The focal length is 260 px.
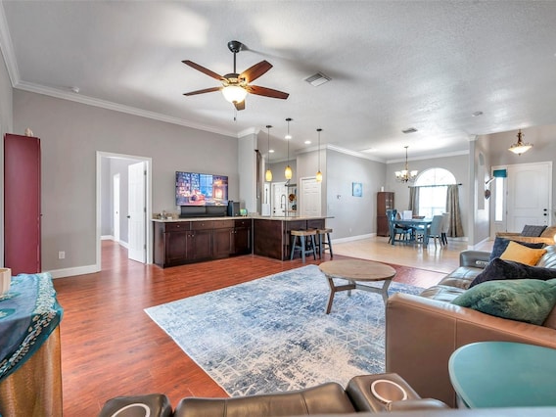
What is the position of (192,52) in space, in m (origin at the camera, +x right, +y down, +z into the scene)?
(-0.96, -1.75, 2.91)

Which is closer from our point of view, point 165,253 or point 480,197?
point 165,253

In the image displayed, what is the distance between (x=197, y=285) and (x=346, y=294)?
202cm

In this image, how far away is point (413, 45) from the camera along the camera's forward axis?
9.13 ft

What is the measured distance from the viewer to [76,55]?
2973 millimetres

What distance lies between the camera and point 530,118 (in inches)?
200

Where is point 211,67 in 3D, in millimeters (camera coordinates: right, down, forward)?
(-823, -1755, 3235)

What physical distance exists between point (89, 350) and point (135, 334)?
34 cm

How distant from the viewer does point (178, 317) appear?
102 inches

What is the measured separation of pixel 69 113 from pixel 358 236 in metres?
7.88

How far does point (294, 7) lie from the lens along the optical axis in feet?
7.37

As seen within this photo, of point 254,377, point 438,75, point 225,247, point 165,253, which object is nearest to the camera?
point 254,377

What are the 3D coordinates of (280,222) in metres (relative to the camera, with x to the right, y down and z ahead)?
(0.05, 0.29, 5.33)

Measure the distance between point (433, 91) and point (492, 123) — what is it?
259cm

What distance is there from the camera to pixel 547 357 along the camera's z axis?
972 mm

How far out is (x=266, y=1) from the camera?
2187 millimetres

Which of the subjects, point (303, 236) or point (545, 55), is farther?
point (303, 236)

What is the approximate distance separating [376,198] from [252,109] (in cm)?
634

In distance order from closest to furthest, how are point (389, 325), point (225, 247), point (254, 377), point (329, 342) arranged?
point (389, 325) → point (254, 377) → point (329, 342) → point (225, 247)

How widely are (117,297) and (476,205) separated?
25.2 feet

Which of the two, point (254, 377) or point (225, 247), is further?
point (225, 247)

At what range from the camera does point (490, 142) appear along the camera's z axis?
26.0ft

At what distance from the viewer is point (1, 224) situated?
8.99ft
